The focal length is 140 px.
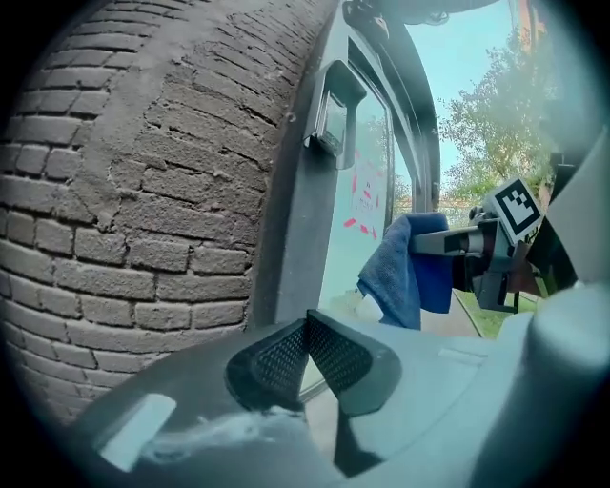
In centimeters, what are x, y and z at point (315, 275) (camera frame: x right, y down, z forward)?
(2.0, 7.8, 31.4)

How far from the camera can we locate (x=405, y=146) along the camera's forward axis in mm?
1591

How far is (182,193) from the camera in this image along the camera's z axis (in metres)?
0.213

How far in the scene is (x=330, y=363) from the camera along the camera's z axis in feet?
0.249

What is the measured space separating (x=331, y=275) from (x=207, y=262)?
517 mm

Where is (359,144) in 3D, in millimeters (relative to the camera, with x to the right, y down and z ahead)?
(312, -569, 727)

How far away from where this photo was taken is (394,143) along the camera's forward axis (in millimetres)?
1079

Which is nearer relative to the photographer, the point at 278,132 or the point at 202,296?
the point at 202,296

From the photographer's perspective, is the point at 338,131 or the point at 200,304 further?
the point at 338,131

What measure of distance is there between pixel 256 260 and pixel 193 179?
21.7 centimetres

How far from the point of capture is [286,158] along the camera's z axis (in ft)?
0.922

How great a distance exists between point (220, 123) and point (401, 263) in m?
0.423

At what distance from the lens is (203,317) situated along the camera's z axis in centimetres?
25.3

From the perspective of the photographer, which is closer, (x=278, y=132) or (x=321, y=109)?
(x=321, y=109)

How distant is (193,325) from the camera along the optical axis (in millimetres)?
238

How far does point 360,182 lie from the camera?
0.749m

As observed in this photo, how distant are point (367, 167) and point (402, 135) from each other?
4.711ft
